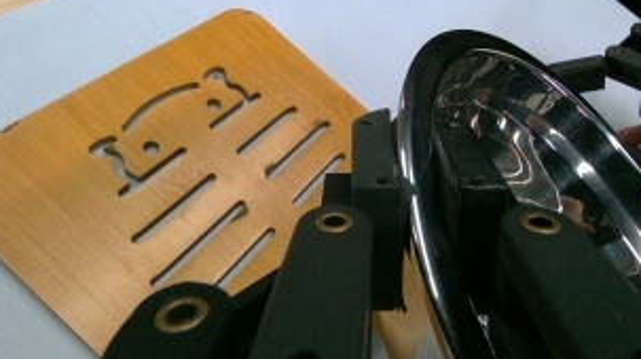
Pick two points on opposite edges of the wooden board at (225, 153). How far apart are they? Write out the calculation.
Real size ≈ 14.0 cm
Endpoints: (11, 267), (344, 91)
Apparent size = √((344 - 11)² + (267 - 91)²) = 377 px
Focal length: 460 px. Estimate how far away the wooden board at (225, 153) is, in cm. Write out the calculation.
Distance from the camera = focal length · real size / apparent size = 460 · 14.0 / 377 = 17.1 cm
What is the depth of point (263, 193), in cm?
17.7
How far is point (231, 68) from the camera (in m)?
0.204
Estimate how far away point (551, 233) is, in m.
0.068
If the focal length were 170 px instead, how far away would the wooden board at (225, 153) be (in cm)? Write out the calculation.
Distance from the camera = focal length · real size / apparent size = 170 · 14.0 / 377 = 6.3 cm
